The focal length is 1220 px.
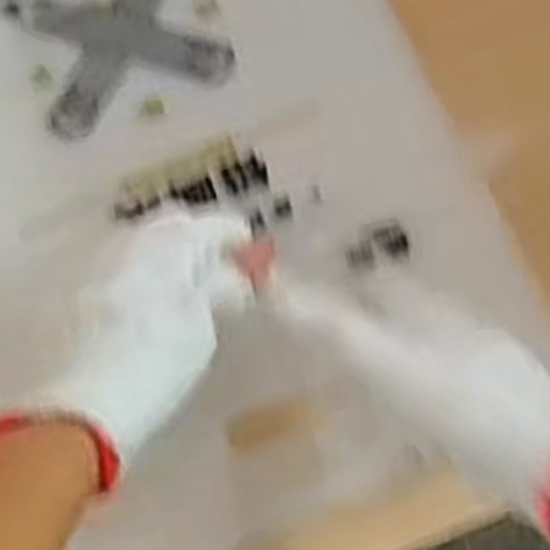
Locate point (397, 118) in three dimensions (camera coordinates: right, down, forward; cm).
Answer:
(6.9, -8.9, 68.3)

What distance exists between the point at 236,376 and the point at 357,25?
0.223 m

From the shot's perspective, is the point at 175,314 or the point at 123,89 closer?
the point at 175,314

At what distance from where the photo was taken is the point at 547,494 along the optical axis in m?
0.442

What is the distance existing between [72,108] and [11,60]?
0.051 meters

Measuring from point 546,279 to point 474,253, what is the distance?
0.072 metres

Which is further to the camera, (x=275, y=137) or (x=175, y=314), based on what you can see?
(x=275, y=137)

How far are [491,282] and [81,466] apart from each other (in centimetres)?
26.9

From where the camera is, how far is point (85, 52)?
0.729 metres

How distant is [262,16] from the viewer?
727 mm

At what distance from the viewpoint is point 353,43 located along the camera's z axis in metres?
0.708

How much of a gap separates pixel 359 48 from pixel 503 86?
93 millimetres

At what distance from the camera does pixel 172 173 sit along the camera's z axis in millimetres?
689

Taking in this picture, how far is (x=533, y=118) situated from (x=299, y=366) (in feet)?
0.795

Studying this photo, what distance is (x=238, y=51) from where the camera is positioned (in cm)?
72.3

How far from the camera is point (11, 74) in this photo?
728 mm

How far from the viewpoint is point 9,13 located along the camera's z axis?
0.745 m

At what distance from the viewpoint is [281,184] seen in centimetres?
68.1

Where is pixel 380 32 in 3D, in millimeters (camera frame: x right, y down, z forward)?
(62, -143, 707)

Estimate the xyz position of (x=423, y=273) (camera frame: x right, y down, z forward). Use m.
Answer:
(0.080, -0.001, 0.653)
